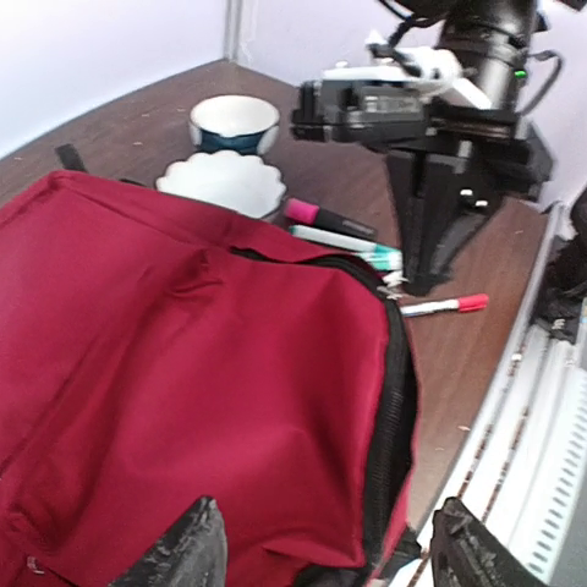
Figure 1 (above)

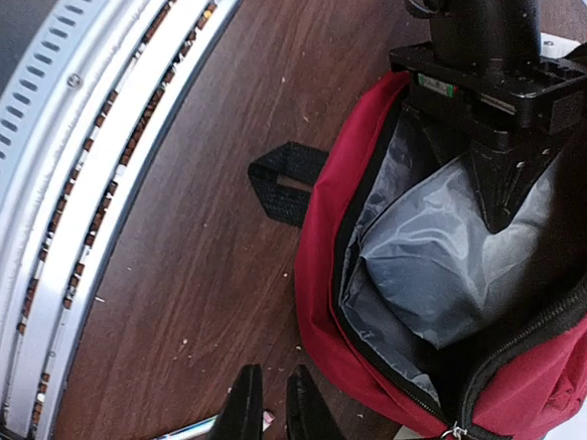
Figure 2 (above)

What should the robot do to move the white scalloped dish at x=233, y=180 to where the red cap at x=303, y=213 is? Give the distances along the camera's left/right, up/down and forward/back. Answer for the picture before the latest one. right 8.0 centimetres; down 3.9 centimetres; forward 0.7 centimetres
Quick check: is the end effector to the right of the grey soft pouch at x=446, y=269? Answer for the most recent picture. no
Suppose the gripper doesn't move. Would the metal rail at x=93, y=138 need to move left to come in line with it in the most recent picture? no
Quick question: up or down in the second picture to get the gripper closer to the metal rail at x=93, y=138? up
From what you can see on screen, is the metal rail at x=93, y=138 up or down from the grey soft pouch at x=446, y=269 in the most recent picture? up
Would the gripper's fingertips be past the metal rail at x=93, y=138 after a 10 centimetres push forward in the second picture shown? no
